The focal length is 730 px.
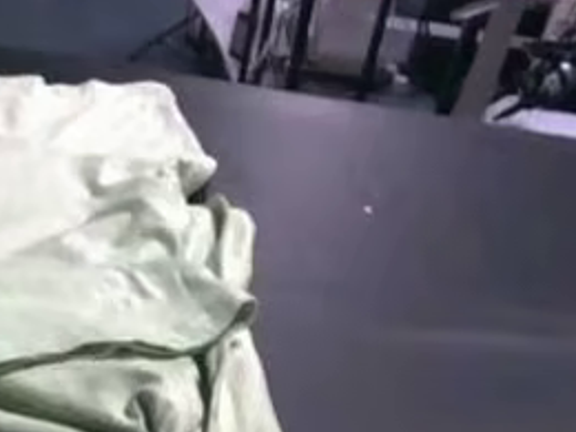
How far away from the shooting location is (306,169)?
1.706 ft

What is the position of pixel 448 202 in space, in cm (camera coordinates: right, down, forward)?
(10.3, -0.7, 52.0)

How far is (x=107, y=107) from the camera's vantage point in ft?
1.560

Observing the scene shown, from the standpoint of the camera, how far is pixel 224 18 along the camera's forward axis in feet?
10.659

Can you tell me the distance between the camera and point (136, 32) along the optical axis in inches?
157.57

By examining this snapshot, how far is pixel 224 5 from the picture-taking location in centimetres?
327.9

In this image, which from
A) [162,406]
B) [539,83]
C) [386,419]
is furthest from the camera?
[539,83]

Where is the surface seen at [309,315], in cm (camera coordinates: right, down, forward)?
(0.9, 4.9, 36.2)

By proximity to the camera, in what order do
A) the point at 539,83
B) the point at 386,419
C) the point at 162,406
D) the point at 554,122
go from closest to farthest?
the point at 162,406 < the point at 386,419 < the point at 539,83 < the point at 554,122

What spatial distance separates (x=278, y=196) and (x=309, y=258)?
0.074 meters

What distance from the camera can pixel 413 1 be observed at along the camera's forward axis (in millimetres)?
4153

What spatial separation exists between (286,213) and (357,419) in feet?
0.582

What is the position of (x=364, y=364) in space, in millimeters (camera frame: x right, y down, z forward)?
(33, 67, 337)

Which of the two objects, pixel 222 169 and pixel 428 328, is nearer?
pixel 428 328

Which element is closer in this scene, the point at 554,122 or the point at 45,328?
the point at 45,328

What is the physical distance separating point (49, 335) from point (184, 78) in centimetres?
43.5

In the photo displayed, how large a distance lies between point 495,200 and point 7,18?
3.802 m

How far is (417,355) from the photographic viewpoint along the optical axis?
0.352 metres

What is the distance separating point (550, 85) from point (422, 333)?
5.854ft

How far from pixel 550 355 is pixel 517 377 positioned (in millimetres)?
33

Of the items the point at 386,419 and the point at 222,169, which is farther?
the point at 222,169

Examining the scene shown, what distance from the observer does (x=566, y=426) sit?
329mm

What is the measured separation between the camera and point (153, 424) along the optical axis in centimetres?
23.3
